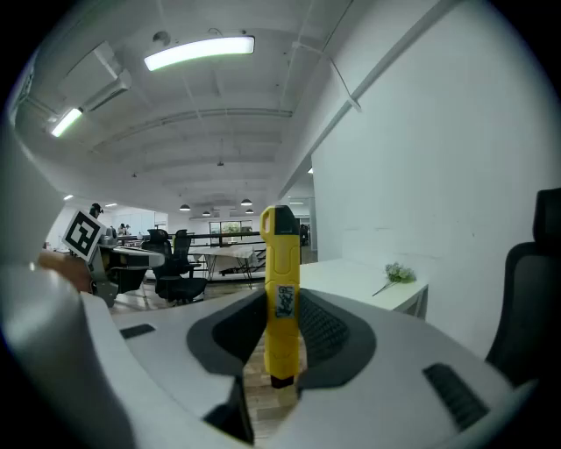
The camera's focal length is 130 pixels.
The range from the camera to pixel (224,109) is one thousand nine hundred sixty-one millimetres.
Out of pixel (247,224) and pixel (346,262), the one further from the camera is pixel (247,224).
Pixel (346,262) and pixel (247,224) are five thousand eight hundred sixty-two millimetres apart.
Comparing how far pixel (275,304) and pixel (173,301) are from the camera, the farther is pixel (173,301).
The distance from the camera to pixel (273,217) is one hundred thirteen millimetres.
